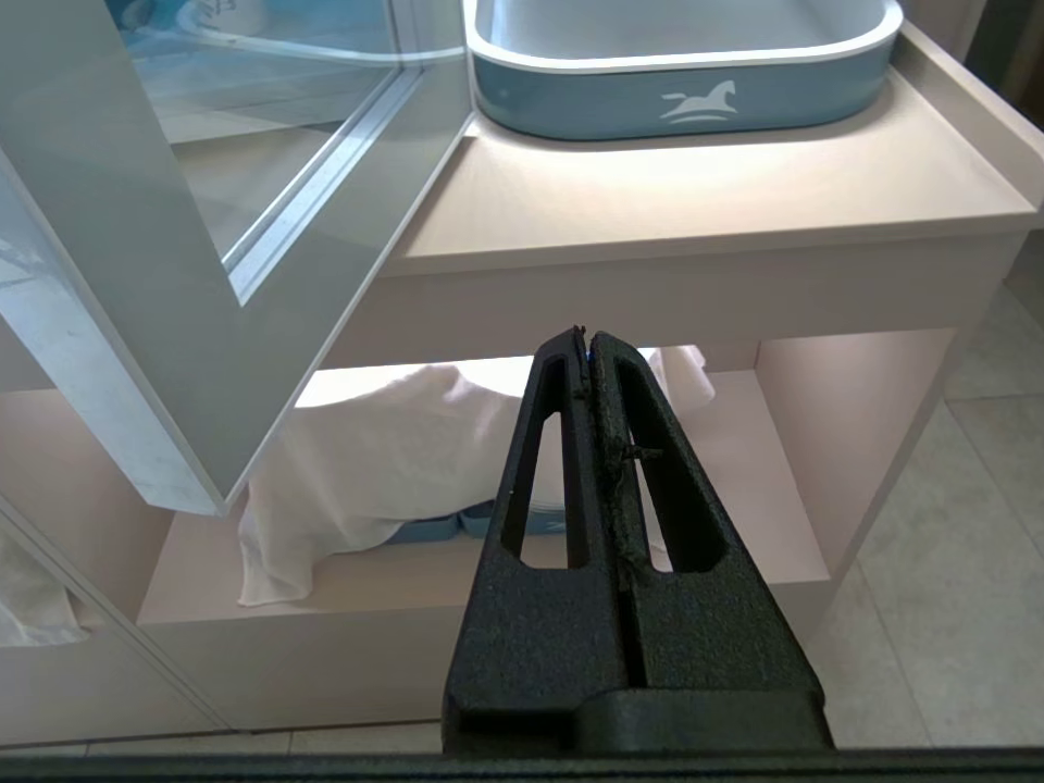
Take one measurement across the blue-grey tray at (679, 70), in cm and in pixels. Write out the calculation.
Physical size: about 31.1 cm
Opposite edges: (472, 70), (885, 70)
Size in the image = 885 - 472 = 413 px
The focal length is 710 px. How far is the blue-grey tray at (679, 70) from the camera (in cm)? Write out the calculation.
Depth = focal length * physical size / size in the image = 710 * 31.1 / 413 = 53.5 cm
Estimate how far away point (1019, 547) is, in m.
1.264
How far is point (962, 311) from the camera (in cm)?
51.3
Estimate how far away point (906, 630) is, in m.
1.173
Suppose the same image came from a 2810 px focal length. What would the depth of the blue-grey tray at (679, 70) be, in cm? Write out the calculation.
Depth = focal length * physical size / size in the image = 2810 * 31.1 / 413 = 211.6 cm
